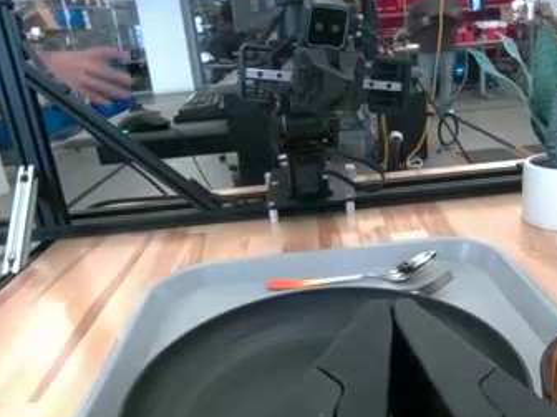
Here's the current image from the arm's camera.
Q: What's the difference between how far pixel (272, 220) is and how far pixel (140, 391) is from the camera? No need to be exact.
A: ~41 cm
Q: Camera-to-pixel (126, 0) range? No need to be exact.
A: ~405 cm
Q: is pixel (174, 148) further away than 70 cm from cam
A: Yes
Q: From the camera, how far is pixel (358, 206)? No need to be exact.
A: ~77 cm
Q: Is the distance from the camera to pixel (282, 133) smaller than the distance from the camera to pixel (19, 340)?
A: No
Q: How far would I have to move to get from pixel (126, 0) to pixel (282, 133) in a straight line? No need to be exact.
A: ~375 cm
